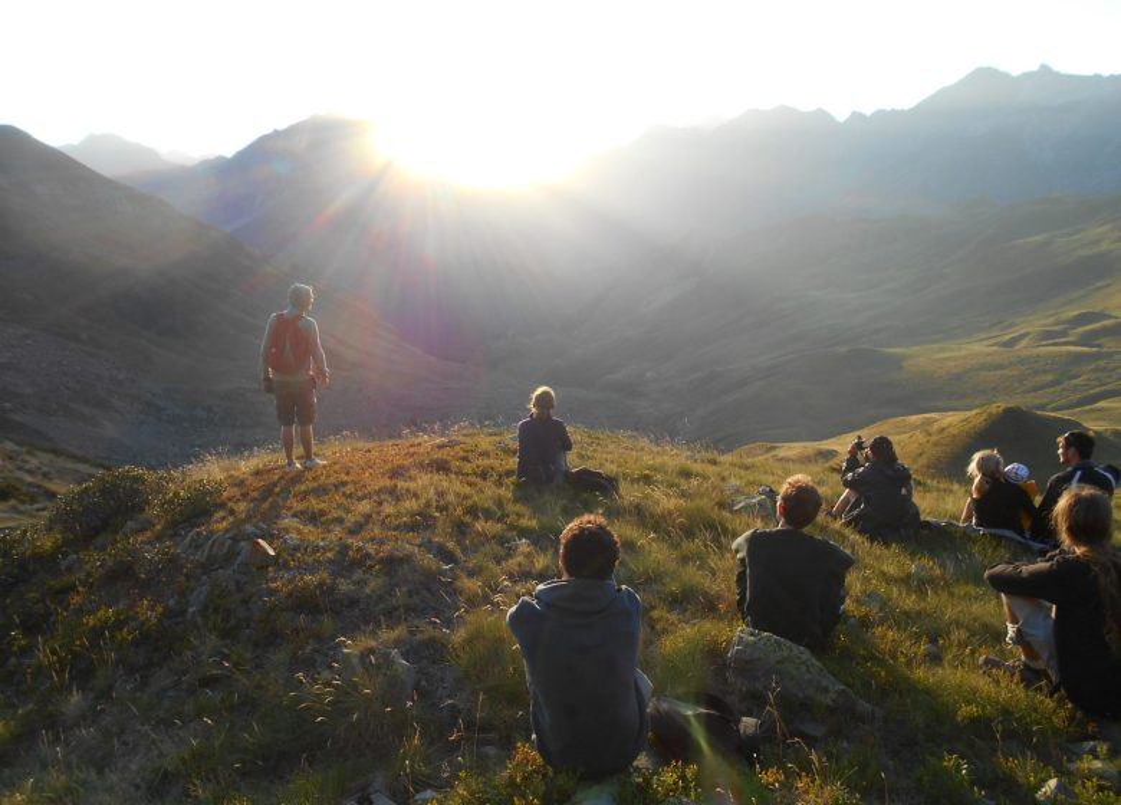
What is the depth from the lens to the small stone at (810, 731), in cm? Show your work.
Edges: (787, 720), (827, 736)
Actual size across the view: about 32.2 cm
Size in the image = sqrt((827 - 787)^2 + (736 - 720)^2) = 43 px
Focal length: about 660 px
Depth = focal length * actual size / size in the image = 660 * 32.2 / 43 = 494.2 cm
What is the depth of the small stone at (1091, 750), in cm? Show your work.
Edges: (1067, 748), (1115, 748)
Actual size across the view: about 34.1 cm
Size in the image = 1115 - 1067 = 48 px
Depth = focal length * actual size / size in the image = 660 * 34.1 / 48 = 468.9 cm
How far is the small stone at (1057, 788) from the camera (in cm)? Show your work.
Edges: (1035, 795), (1075, 793)
Actual size across the view: about 25.7 cm
Size in the image = sqrt((1075 - 1035)^2 + (795 - 793)^2) = 40 px
Depth = focal length * actual size / size in the image = 660 * 25.7 / 40 = 424.1 cm
